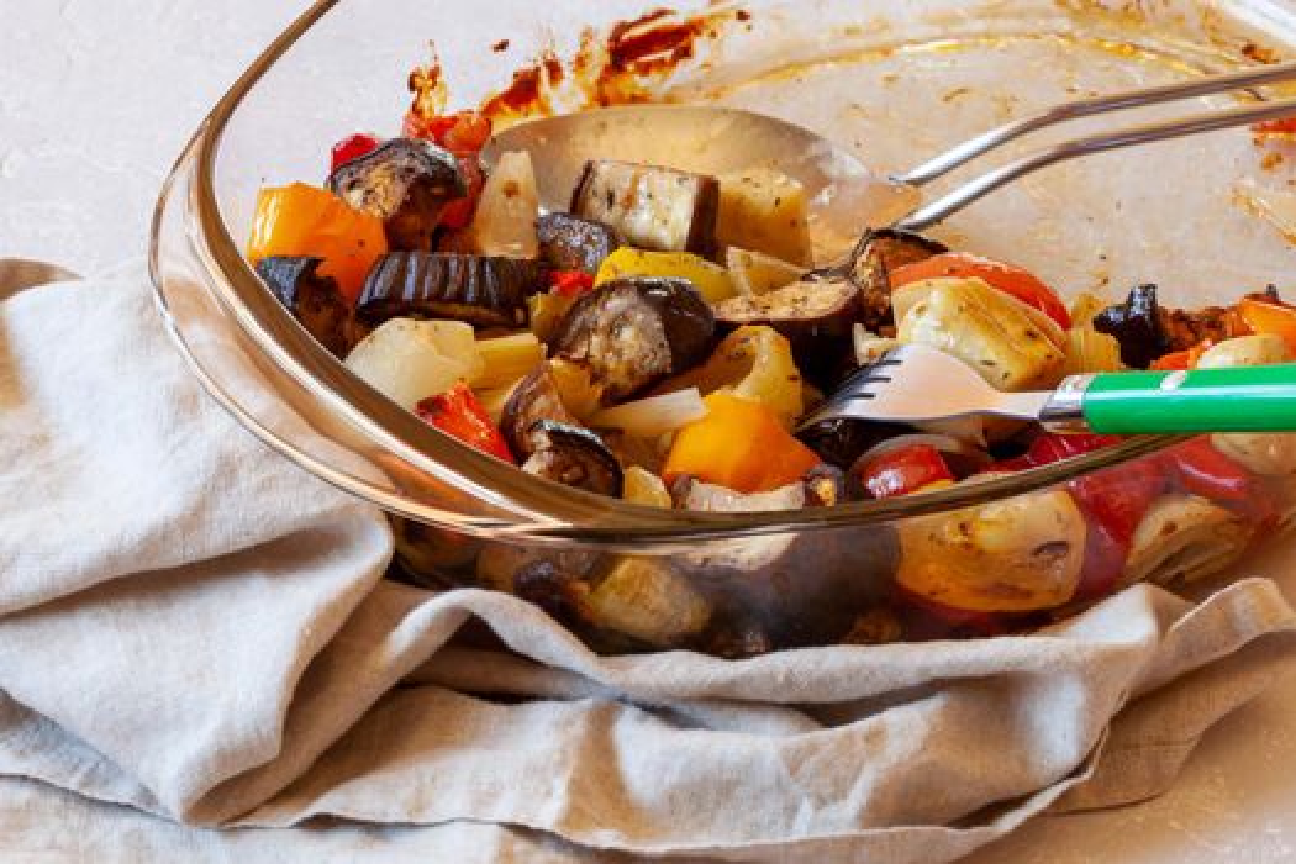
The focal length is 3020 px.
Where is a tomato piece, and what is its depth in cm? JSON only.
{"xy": [991, 277], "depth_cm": 74.6}
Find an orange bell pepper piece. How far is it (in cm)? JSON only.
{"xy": [739, 448], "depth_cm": 68.3}
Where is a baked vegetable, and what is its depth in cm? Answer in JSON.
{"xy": [996, 554], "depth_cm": 63.9}
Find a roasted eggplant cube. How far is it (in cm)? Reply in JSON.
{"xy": [450, 287], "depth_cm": 72.9}
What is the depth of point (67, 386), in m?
0.716
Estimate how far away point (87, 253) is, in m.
0.848
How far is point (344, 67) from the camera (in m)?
0.829
